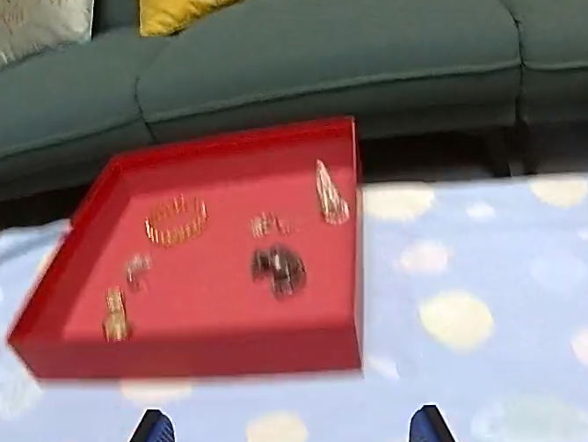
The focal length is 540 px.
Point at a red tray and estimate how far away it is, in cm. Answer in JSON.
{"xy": [192, 305], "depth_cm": 39.4}
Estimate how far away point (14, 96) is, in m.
1.063
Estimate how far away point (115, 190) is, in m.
0.499
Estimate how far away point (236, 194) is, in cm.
49.4
